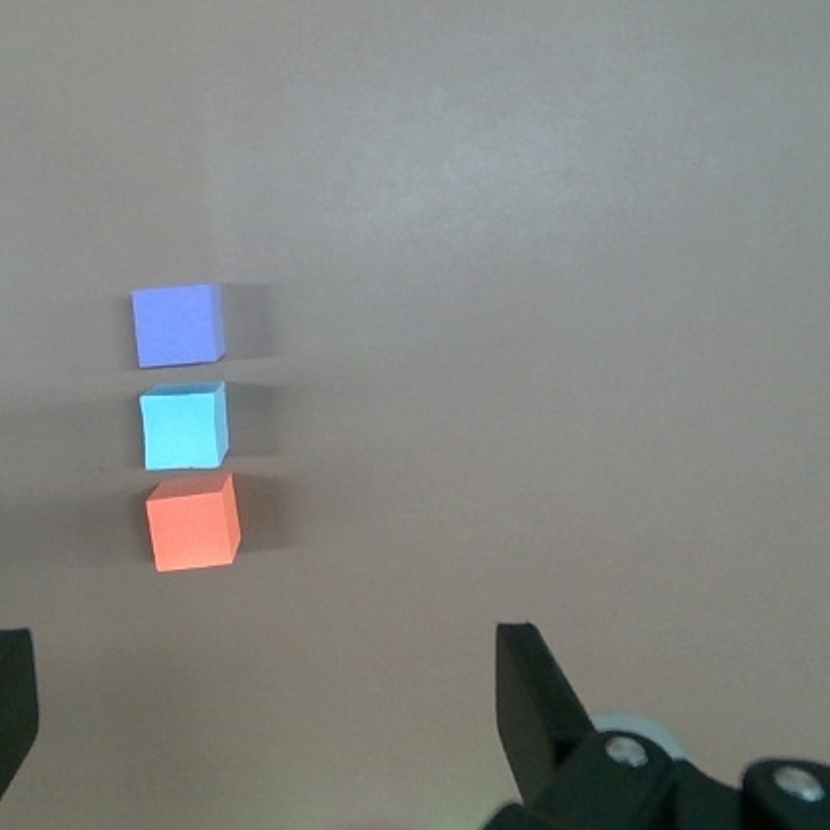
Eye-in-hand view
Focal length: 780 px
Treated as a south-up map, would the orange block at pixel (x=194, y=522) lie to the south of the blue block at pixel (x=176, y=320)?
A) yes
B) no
B) no

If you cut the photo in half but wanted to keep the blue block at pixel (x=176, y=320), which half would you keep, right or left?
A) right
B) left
B) left

